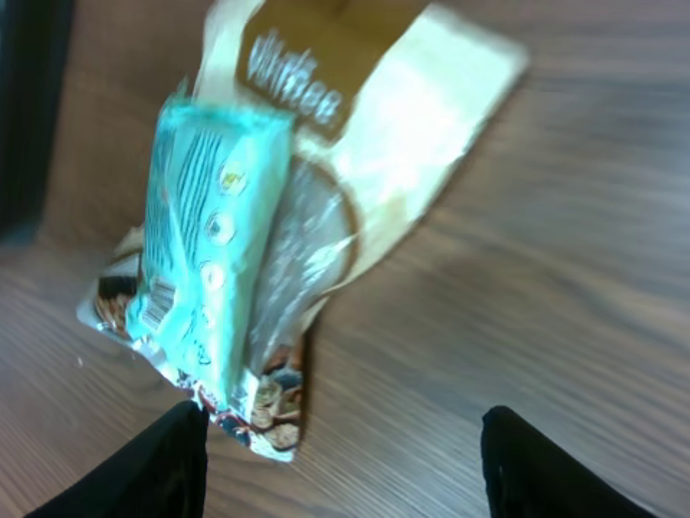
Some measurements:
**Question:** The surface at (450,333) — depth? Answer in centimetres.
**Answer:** about 20.5 cm

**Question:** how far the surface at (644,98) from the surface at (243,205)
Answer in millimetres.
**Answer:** about 151 mm

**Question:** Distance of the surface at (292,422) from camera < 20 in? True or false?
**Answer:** true

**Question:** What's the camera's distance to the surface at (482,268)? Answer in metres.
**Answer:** about 0.196 m

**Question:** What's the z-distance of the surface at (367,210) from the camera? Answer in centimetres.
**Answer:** about 19.0 cm

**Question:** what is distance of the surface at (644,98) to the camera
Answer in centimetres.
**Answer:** about 16.2 cm

